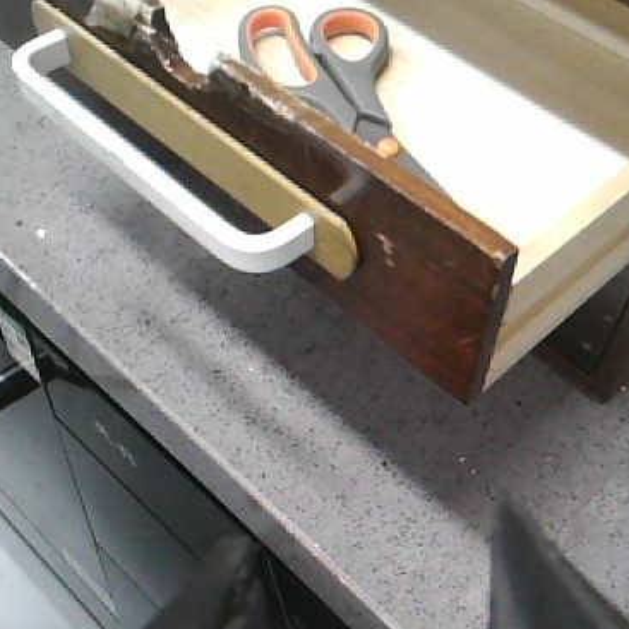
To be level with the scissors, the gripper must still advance 327 millimeters.
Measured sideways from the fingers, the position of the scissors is 16 millimeters to the left.
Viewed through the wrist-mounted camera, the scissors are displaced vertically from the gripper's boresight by 52 millimeters up.
